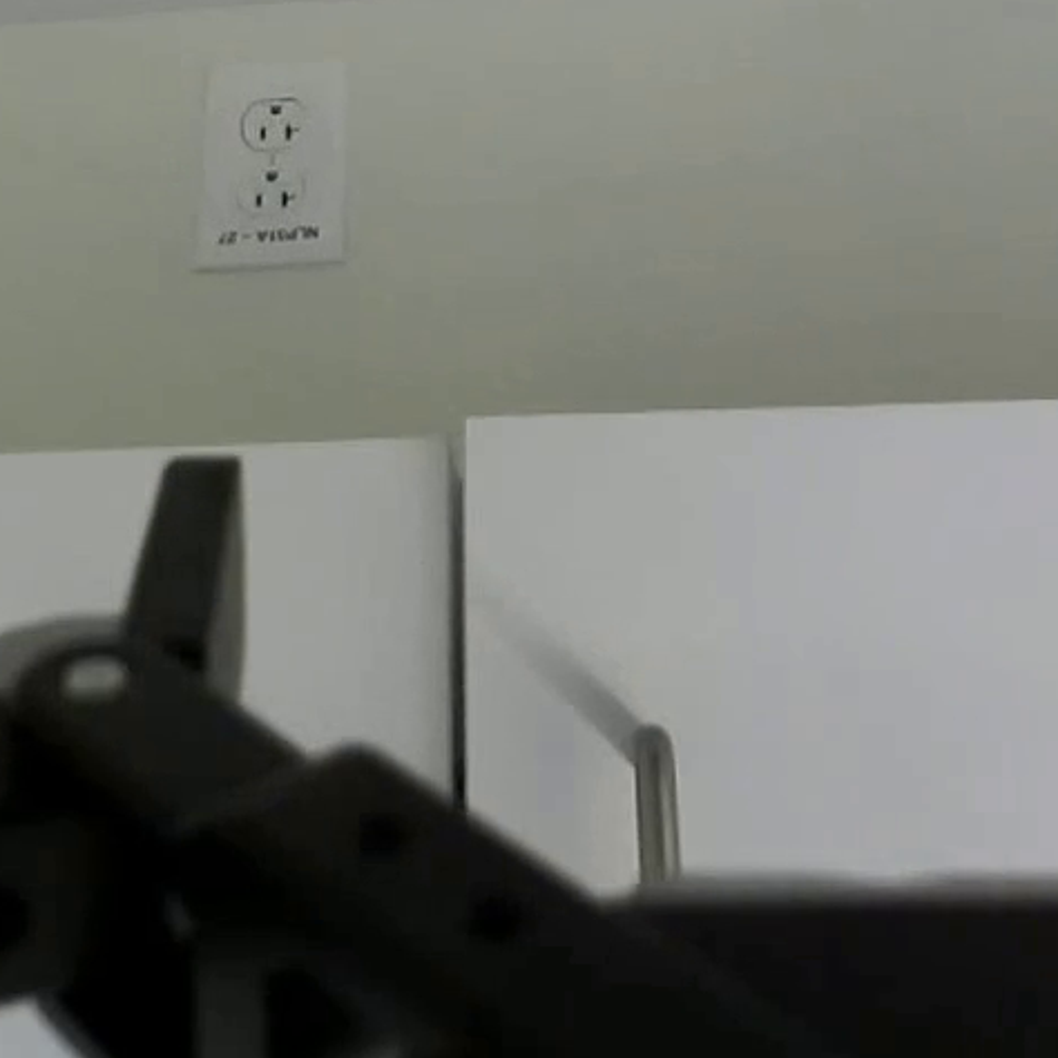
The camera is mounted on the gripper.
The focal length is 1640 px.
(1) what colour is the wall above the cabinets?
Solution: pale greyish green
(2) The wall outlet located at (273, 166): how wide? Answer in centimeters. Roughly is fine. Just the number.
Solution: 7
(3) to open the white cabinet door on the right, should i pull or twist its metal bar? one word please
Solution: pull
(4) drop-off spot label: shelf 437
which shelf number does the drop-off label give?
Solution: the label says shelf 437.
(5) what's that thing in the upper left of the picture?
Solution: it's an electrical outlet with two sockets and a white cover plate.
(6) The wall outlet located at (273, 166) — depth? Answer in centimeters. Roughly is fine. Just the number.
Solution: 82
